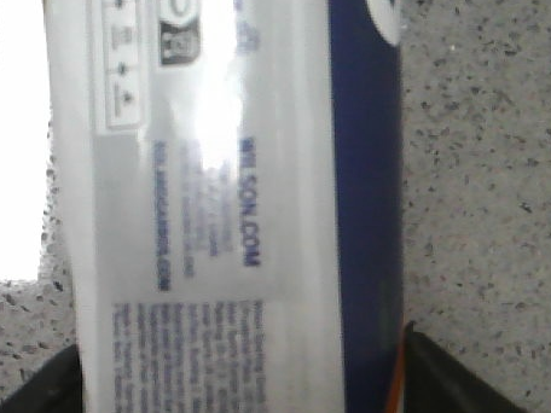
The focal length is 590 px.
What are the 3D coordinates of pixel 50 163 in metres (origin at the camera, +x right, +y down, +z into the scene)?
(-0.058, -0.011, 0.149)

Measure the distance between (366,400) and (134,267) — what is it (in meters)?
0.045

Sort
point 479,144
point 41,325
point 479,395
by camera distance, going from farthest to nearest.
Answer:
point 479,144 > point 41,325 > point 479,395

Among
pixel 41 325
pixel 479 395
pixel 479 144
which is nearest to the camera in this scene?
pixel 479 395

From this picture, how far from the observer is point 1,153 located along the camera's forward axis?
0.146 m

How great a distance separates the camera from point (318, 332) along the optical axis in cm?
9.6

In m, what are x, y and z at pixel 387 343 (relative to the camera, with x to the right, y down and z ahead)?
(0.019, 0.023, 0.103)

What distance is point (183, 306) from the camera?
0.093 m

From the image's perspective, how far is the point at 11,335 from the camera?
0.147 m

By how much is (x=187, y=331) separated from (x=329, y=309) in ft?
0.075

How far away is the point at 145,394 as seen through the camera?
9.2cm

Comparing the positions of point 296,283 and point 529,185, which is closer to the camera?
point 296,283

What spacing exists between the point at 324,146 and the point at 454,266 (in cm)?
9.5

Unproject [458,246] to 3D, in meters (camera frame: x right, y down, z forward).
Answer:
(0.052, 0.012, 0.174)

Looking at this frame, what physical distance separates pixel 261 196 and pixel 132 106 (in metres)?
0.024

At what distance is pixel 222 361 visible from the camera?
94 mm

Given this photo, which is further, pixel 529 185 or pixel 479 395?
pixel 529 185

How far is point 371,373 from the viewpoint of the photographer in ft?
0.331

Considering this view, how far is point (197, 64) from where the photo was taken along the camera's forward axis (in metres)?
0.092

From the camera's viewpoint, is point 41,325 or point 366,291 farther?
point 41,325

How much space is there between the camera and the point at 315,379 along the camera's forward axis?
3.79 inches

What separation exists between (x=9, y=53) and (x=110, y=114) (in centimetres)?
7.5

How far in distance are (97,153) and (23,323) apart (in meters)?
0.079
